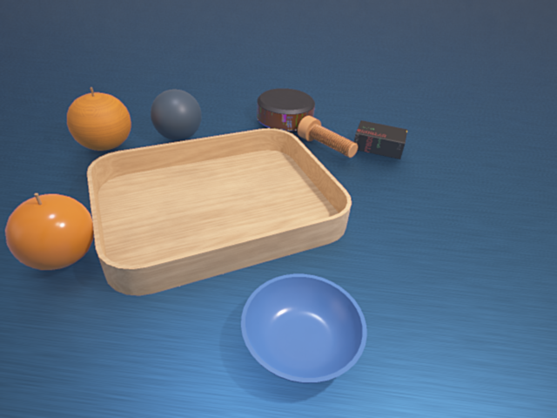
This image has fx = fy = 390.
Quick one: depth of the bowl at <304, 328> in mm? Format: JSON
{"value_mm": 305}
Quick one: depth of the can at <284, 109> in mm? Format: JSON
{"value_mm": 540}
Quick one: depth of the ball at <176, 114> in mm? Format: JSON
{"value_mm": 482}
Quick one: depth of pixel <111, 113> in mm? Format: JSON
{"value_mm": 461}
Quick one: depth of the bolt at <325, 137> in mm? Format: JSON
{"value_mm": 516}
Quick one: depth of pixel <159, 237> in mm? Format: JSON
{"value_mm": 376}
